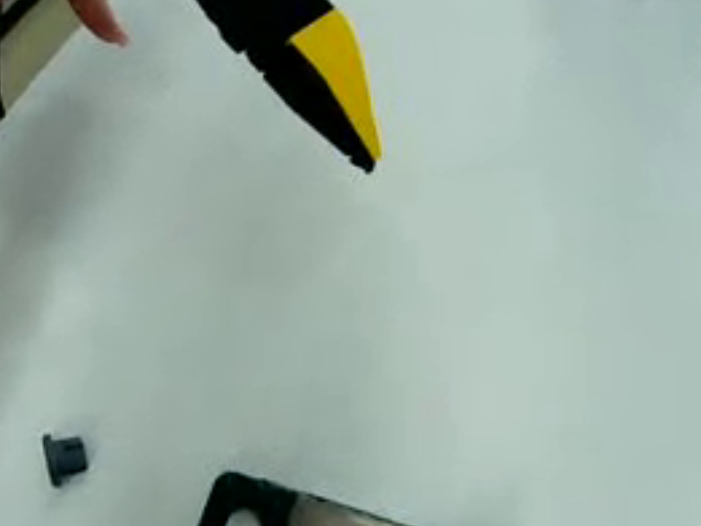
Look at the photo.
1. If you measured from the camera, would the spot at pixel [65, 89] or the spot at pixel [272, 315] be closer?
Looks like the spot at pixel [272, 315].
2. If you measured from the camera, would the spot at pixel [664, 213] or the spot at pixel [460, 495] be closer?
Looks like the spot at pixel [460, 495].
3. If you measured from the camera, would the spot at pixel [63, 409] or the spot at pixel [44, 140] be closer?
Looks like the spot at pixel [63, 409].
4. Find the distance between the spot at pixel [409, 256] and the camera.
Somewhere near 22.8 cm.
5. Between the spot at pixel [272, 315] and the spot at pixel [65, 89], what's the distance?
Just about 17.2 cm.
